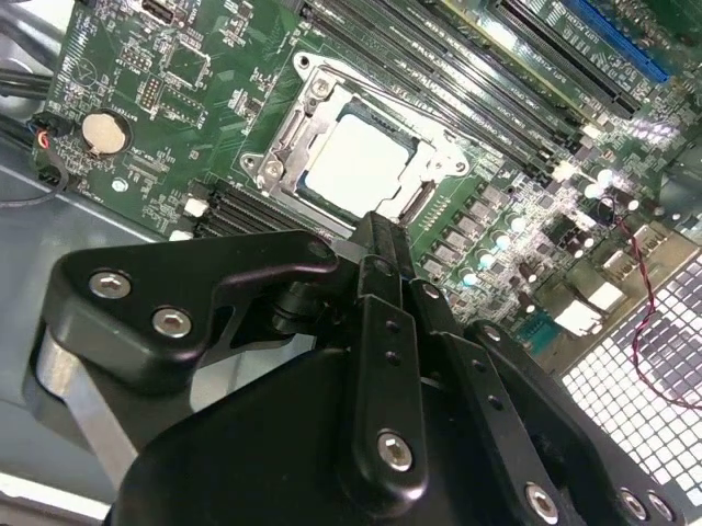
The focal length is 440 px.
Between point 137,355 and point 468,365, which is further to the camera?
point 468,365

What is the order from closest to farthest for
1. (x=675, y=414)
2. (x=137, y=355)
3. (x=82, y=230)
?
(x=137, y=355) < (x=675, y=414) < (x=82, y=230)

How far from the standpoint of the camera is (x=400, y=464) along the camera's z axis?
0.204 ft

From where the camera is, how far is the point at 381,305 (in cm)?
9.9

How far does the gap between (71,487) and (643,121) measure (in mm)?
284

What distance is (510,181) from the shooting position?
0.235m

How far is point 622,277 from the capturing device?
0.806ft

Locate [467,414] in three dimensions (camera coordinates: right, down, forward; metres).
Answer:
(0.022, 0.029, 0.081)

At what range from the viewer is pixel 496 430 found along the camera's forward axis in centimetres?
7.6

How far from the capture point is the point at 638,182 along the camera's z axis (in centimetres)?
23.7

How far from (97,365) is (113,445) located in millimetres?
13

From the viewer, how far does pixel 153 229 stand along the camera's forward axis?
24.2 centimetres

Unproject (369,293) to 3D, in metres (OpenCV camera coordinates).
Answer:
(0.005, 0.008, 0.107)

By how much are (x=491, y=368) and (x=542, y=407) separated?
17mm

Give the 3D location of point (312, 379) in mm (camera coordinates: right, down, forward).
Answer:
(-7, 22, 79)

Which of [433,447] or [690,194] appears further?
[690,194]

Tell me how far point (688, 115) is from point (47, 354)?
28.4 cm

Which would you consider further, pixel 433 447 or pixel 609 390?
pixel 609 390

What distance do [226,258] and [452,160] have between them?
166 millimetres

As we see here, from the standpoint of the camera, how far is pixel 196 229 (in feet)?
0.746

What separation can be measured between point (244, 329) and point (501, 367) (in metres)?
0.064

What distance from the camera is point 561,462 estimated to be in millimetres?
92

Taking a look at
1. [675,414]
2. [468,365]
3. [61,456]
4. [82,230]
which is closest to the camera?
[468,365]
